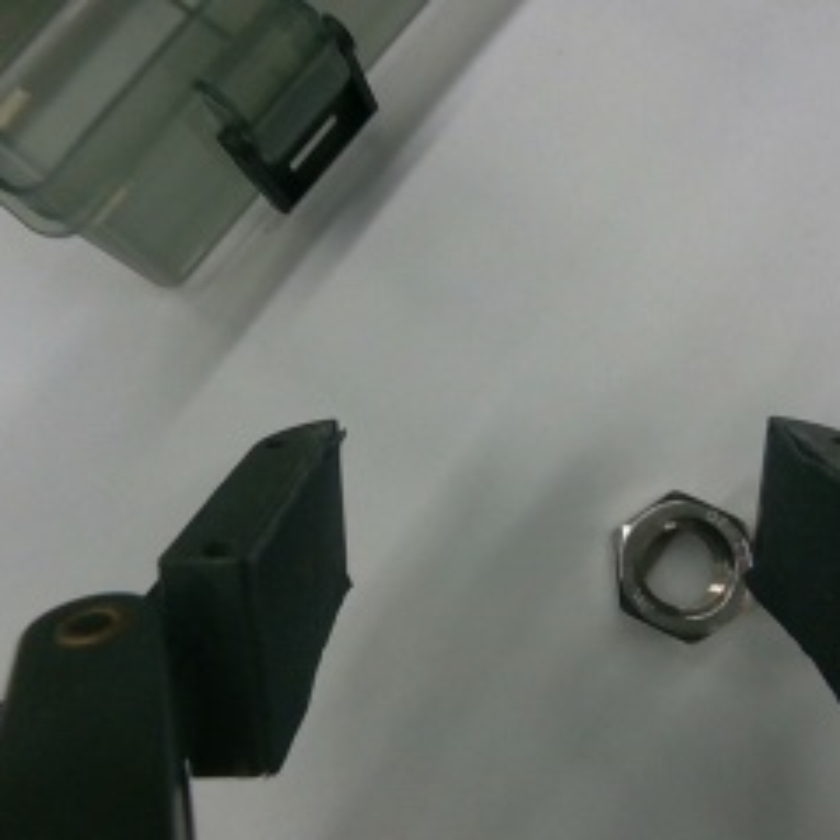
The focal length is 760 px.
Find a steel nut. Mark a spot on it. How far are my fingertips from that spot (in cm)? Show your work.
Where the fingertips would meet: at (557, 470), depth: about 11.4 cm
Steel nut: at (677, 516), depth: about 12.1 cm
Ahead = object depth - fingertip depth = 12.1 - 11.4 = 0.7 cm
Right of the fingertips: about 2.0 cm
Down from the fingertips: about 0.8 cm
Total distance = sqrt(ahead^2 + right^2 + down^2) = sqrt(0.7^2 + 2.0^2 + 0.8^2) = 2.3 cm
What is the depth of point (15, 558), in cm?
13.8
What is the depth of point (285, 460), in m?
0.086
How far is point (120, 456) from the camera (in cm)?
13.9
